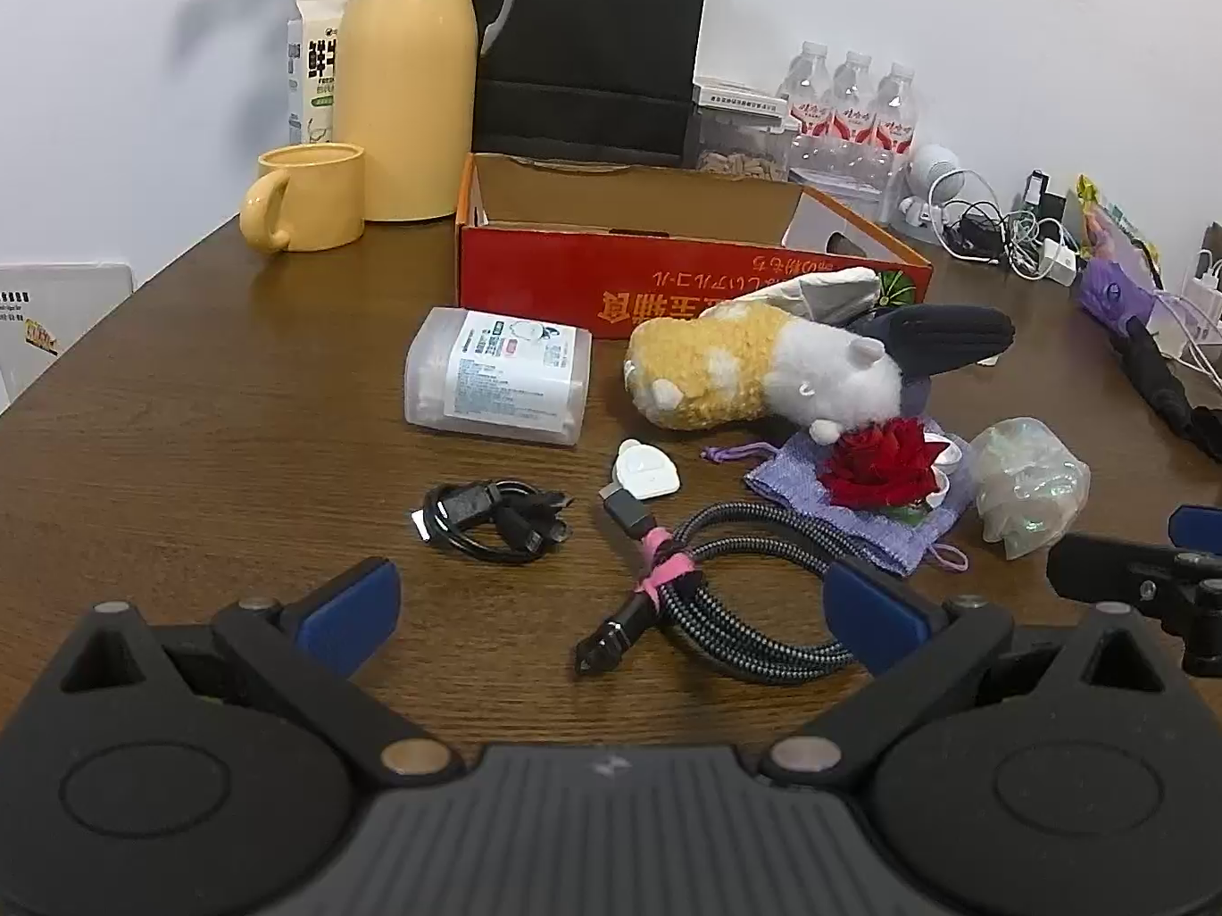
Q1. If this photo were turned upside down, which would then appear lower in it: the plush toy near (752, 370) or the pouch near (864, 508)?
A: the pouch B: the plush toy
A1. B

Q2. To tow the pouch near (864, 508) closer to the centre of the photo, which side of it should the rope be tied to, right or left?
A: left B: right
A2. A

